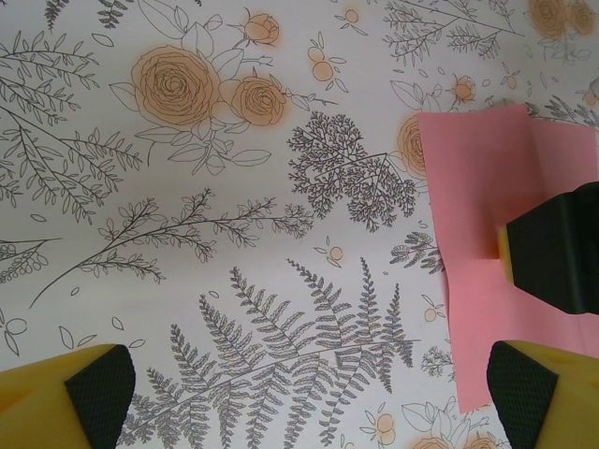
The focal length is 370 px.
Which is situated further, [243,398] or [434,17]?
[434,17]

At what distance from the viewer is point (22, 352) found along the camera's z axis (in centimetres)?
14.5

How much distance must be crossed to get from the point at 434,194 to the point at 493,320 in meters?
0.093

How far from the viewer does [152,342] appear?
0.535 ft

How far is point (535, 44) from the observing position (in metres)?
0.274

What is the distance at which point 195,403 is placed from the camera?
168mm

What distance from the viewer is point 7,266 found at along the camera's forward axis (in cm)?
14.6

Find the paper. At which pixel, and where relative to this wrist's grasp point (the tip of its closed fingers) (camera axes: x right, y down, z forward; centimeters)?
(476, 188), offset (11.3, -5.9, 14.6)

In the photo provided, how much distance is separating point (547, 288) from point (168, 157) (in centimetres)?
20.2

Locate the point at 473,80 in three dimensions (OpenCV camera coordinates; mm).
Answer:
(117, -99, 248)

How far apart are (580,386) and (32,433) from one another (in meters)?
0.097

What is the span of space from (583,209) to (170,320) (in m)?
0.203

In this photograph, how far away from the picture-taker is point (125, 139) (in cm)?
16.5

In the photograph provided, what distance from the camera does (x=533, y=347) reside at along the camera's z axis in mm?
83

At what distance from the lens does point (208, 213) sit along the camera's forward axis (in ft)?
0.578

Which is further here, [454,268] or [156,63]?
[454,268]

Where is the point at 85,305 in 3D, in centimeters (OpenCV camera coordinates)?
(-9.3, 3.4, 15.4)

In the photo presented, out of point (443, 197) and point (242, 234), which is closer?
point (242, 234)
